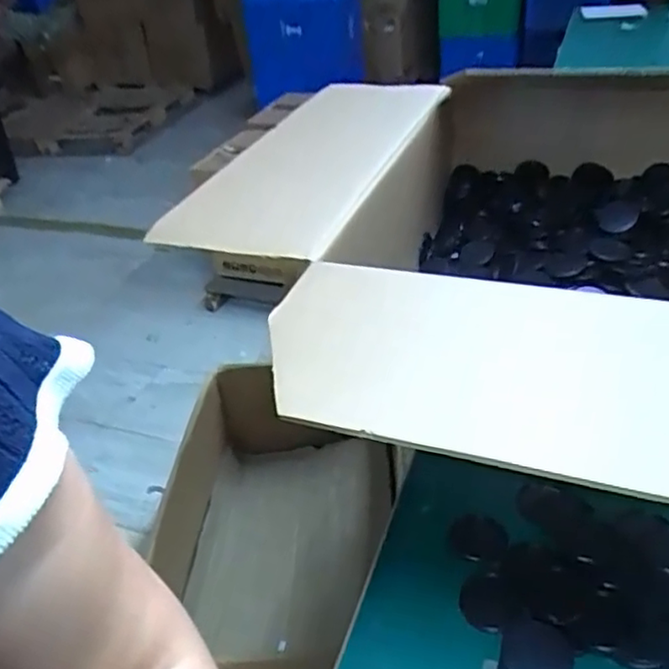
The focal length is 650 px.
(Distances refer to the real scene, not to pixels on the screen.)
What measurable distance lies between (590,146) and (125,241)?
82.23 inches

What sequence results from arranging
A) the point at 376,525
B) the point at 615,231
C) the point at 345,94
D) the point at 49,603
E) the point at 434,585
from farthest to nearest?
the point at 376,525
the point at 345,94
the point at 615,231
the point at 434,585
the point at 49,603

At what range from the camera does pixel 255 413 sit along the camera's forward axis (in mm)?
1486

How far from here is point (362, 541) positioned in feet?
4.114

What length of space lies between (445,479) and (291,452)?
891mm

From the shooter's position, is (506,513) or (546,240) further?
(546,240)

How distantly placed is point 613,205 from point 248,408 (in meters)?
0.882

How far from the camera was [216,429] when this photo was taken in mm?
1513

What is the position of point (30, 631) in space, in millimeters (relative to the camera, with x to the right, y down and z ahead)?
(-101, 99, 213)

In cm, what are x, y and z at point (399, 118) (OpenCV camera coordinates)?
(10.7, -35.7, 108.7)

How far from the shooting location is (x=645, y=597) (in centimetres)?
52.6

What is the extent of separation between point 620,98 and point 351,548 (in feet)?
2.952

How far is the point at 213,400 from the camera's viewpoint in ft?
4.958

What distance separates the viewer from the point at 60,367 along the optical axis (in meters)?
0.242

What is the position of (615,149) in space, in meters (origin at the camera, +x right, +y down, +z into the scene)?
(0.456, -0.300, 1.072)

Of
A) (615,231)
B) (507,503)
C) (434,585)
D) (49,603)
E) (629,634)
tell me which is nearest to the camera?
(49,603)

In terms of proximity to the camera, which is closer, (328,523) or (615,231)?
(615,231)

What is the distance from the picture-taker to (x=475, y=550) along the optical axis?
1.907ft

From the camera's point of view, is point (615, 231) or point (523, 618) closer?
point (523, 618)

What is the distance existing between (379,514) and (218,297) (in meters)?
1.315

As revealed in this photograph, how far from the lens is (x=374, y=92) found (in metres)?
1.096

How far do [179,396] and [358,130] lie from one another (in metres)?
1.194

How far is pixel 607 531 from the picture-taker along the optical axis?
579 millimetres
